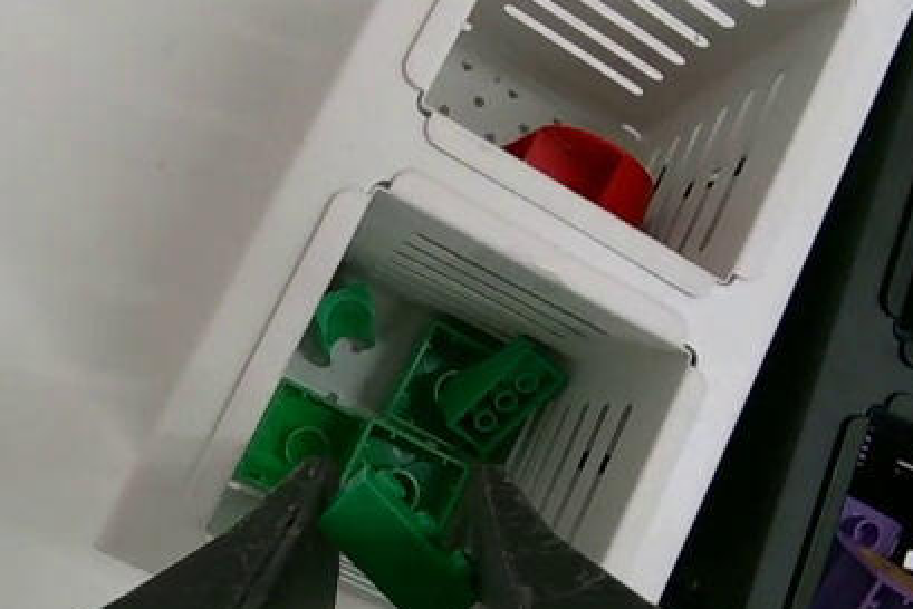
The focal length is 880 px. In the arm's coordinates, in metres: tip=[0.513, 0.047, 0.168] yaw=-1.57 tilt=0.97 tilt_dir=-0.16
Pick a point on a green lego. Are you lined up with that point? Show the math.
Green lego: pixel (391, 540)
Spot straight below the gripper: (400, 480)
Gap right in the picture ≈ -0.007 m
Gap up in the picture ≈ -0.008 m
Picture right, in the arm's axes = (cos(yaw), sin(yaw)) = (cos(-1.57), sin(-1.57)) = (0.001, -1.000)
Picture up, in the arm's axes = (-sin(yaw), cos(yaw)) = (1.000, 0.001)
Move = gap right * picture right + gap up * picture up = -0.007 * (0.001, -1.000) + (-0.008) * (1.000, 0.001) = (-0.008, 0.007) m
Goal = tip + move = (0.513, 0.047) + (-0.008, 0.007) = (0.505, 0.054) m
Length of the move = sqrt((-0.008)^2 + 0.007^2) = 0.011 m
Lined up (within 0.02 m)? 0.011 < 0.02, so yes
